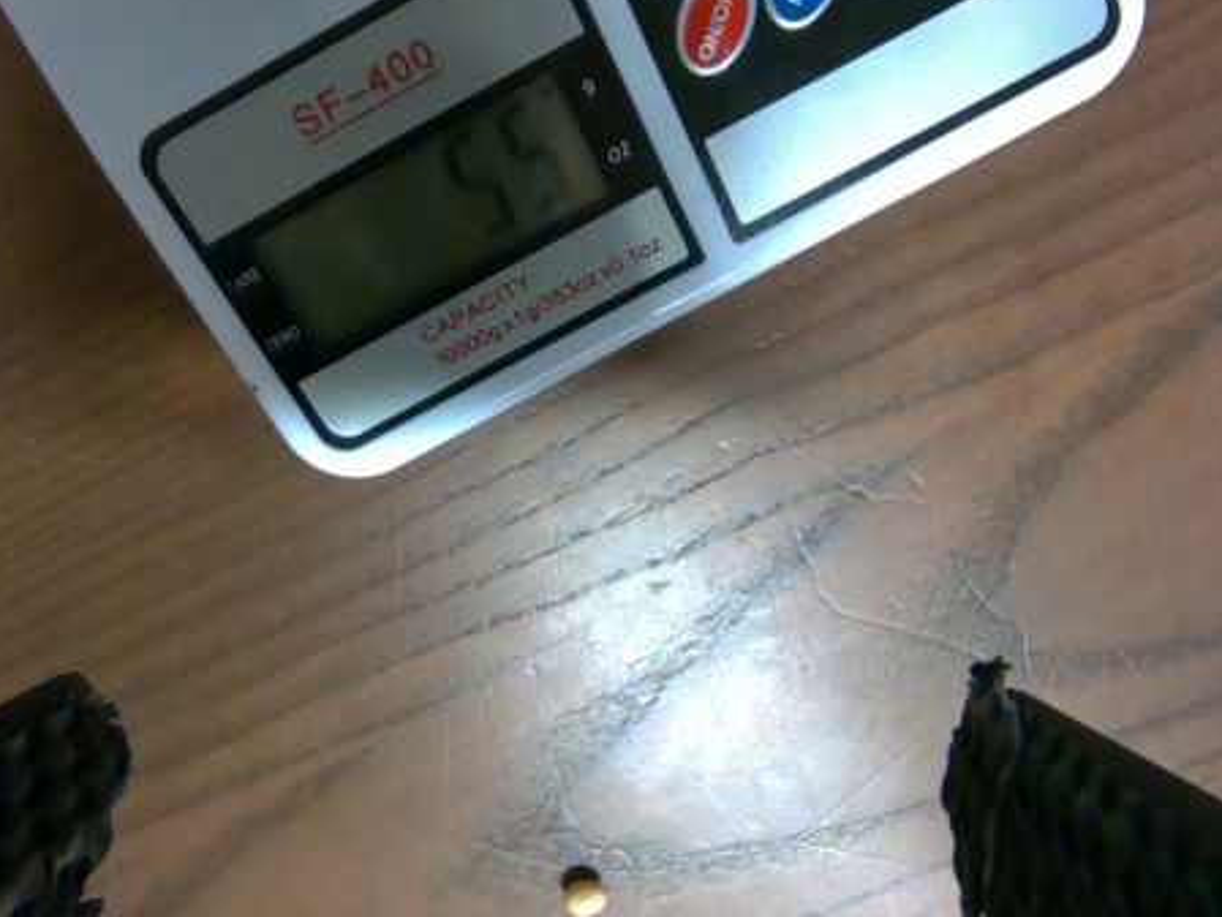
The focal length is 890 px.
Does the display measure under 1 centimetre across?

No

To sit in the horizontal centre of the image, should the display move right or left?

Right

